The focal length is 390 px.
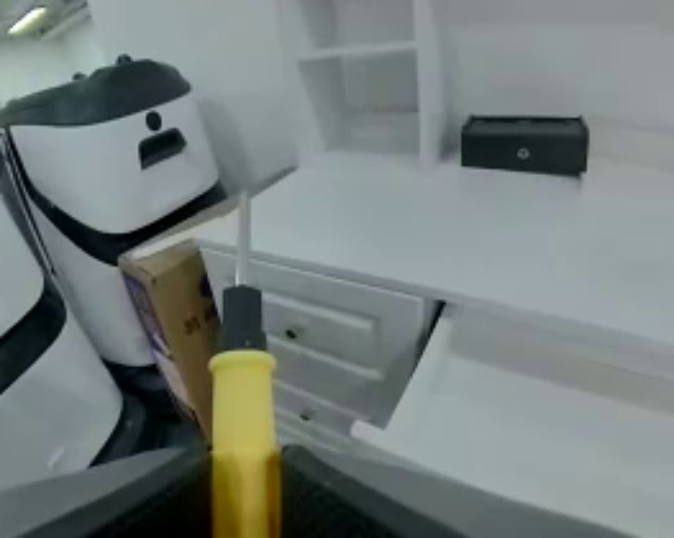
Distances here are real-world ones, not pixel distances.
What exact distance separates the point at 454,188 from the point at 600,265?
0.292 m

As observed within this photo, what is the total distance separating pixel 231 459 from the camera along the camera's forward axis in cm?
9.8

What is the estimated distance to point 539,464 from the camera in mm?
391

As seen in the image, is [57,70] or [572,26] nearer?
[572,26]

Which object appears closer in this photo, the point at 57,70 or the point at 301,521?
the point at 301,521

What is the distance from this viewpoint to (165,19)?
43.50 inches

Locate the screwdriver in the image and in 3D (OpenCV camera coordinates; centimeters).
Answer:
(249, 480), at (-2.2, 5.9, 9.7)

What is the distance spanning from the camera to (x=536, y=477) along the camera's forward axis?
0.378 metres

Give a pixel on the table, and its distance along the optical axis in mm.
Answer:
(580, 249), 497 mm

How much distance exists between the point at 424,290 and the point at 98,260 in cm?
82.7

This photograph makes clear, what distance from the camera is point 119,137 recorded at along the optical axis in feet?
2.705

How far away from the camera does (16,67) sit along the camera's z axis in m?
3.969

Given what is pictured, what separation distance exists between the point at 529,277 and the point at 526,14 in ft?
1.926

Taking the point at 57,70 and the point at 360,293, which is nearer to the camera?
the point at 360,293

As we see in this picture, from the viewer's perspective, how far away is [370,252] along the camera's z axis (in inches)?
21.06

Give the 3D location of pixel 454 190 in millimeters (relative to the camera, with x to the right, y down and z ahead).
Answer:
(209, -136, 682)

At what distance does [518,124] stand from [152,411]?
120.8cm

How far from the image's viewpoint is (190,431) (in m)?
1.107

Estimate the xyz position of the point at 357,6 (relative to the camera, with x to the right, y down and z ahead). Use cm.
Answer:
(6.9, -60.8, 81.5)
